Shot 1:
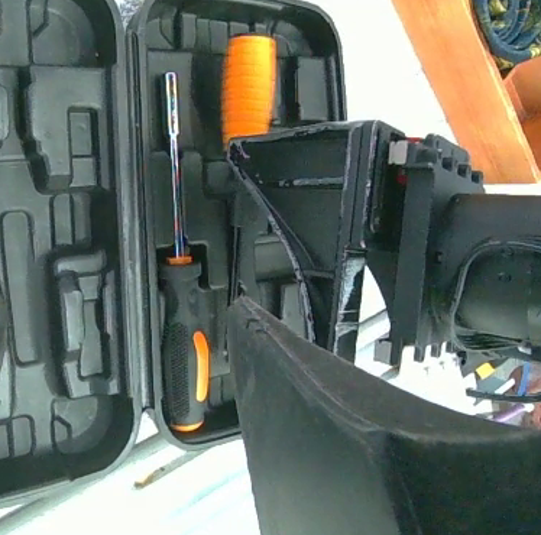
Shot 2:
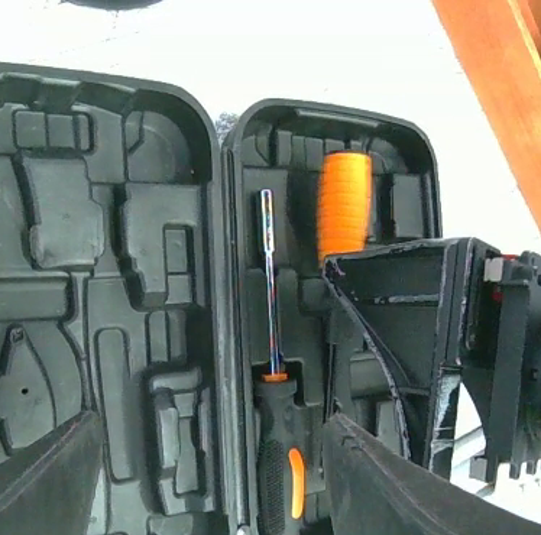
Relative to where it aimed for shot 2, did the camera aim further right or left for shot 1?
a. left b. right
b. right
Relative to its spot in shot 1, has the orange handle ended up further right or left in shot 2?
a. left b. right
b. right
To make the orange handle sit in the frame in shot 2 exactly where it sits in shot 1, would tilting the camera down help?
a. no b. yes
b. yes
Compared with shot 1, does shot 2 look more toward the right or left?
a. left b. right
a. left
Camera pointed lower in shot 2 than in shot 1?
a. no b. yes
a. no
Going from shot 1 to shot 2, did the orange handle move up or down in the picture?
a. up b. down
b. down
